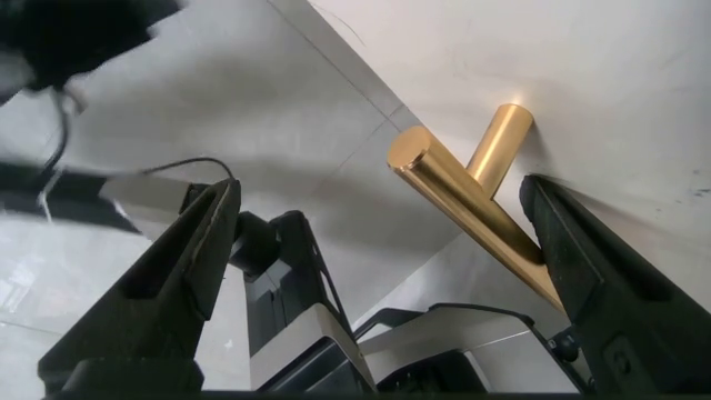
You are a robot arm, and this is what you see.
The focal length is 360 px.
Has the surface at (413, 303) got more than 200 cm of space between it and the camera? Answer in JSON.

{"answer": false}

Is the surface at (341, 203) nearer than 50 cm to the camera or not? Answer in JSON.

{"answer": false}

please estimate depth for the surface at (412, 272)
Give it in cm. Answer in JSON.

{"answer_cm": 96.4}

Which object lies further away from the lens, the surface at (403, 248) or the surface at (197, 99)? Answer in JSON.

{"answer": "surface at (403, 248)"}

